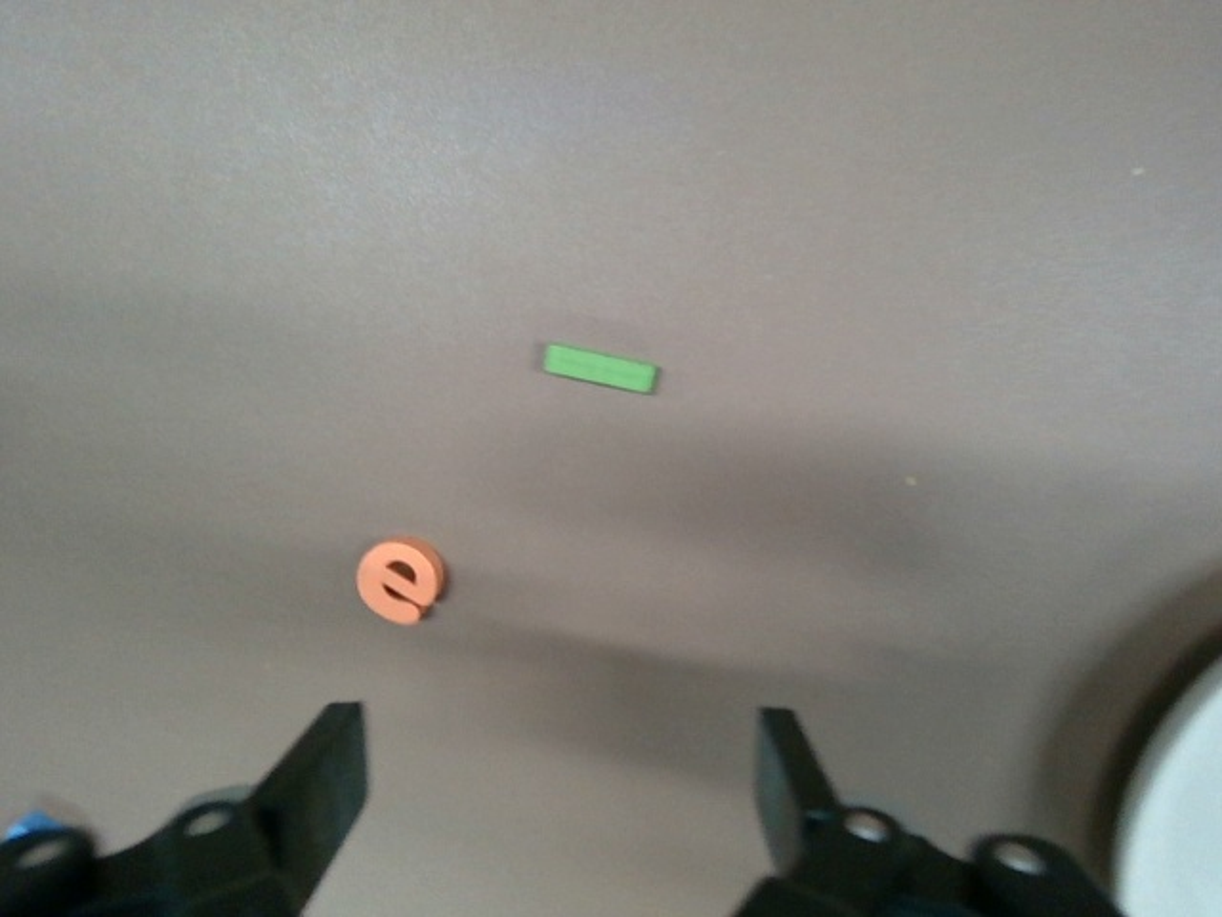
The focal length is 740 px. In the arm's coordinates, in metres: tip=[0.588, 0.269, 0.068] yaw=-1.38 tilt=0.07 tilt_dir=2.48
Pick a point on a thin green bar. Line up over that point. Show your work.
Thin green bar: pixel (566, 362)
Spot straight below the gripper: (592, 610)
Gap right in the picture ≈ -0.006 m
Gap up in the picture ≈ 0.079 m
Picture right, in the arm's axes = (cos(yaw), sin(yaw)) = (cos(-1.38), sin(-1.38)) = (0.190, -0.982)
Picture up, in the arm's axes = (-sin(yaw), cos(yaw)) = (0.982, 0.190)
Move = gap right × picture right + gap up × picture up = -0.006 × (0.190, -0.982) + 0.079 × (0.982, 0.190) = (0.076, 0.021) m
Target = tip + move = (0.588, 0.269) + (0.076, 0.021) = (0.664, 0.290) m
Length of the move = √(0.076² + 0.021²) = 0.079 m
Lined up before the move (within 0.02 m)? 0.079 ≥ 0.02, so no
